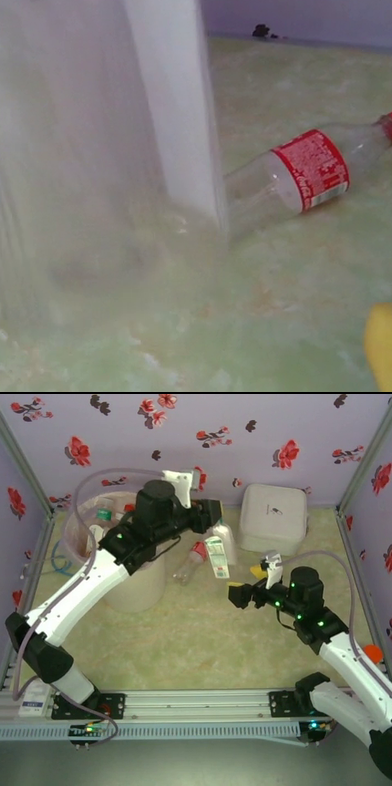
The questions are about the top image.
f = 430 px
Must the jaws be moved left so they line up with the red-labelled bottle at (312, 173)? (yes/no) No.
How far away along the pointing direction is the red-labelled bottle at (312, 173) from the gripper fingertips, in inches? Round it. About 10 inches.
